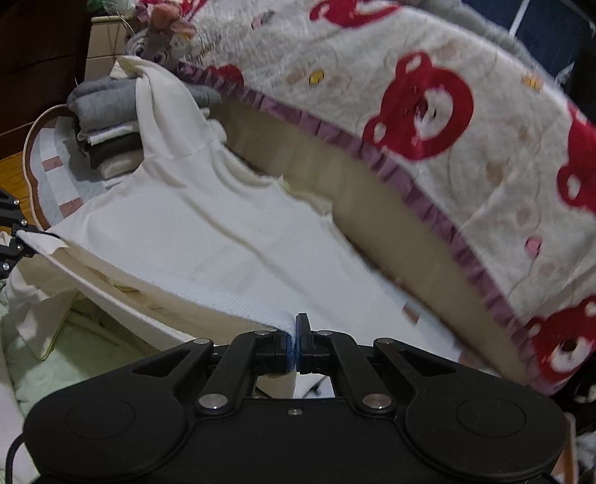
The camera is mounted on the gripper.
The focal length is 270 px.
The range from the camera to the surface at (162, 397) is 5.2 cm.
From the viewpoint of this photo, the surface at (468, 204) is 44.3 cm away.
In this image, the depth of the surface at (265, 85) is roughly 59.1 cm.
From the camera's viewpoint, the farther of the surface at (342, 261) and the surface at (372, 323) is the surface at (342, 261).
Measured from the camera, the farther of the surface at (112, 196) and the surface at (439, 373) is the surface at (112, 196).
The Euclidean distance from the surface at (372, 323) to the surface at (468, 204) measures 29.3 cm.
